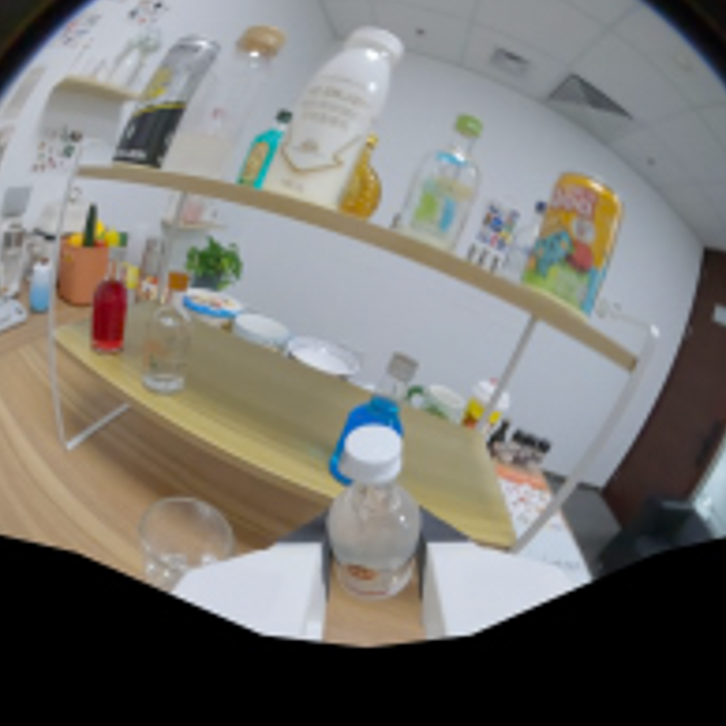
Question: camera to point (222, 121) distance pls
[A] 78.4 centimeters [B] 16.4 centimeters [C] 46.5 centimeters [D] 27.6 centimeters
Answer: B

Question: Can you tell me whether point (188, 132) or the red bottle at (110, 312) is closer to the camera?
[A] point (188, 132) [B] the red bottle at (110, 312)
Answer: A

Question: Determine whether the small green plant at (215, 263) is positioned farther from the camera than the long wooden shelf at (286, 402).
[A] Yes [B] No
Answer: A

